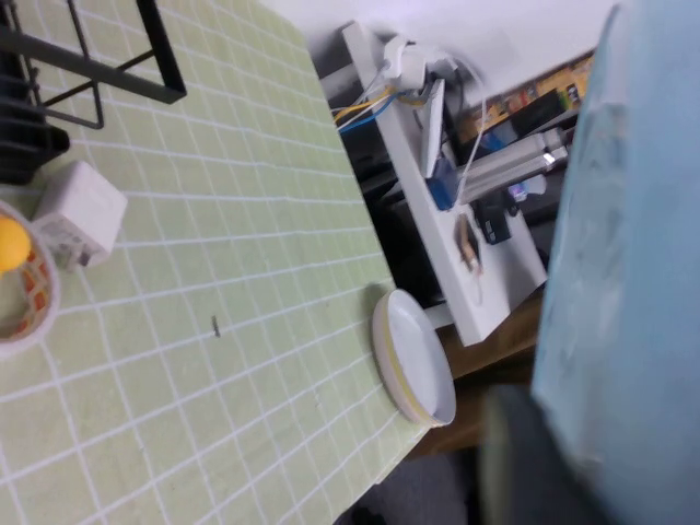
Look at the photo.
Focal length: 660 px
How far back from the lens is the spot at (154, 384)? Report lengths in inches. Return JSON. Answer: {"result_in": 18.1}
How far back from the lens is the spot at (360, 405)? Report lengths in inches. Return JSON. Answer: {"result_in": 29.0}
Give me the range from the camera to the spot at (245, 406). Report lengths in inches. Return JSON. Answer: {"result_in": 21.4}
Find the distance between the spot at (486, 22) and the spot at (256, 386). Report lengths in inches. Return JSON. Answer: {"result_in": 38.4}
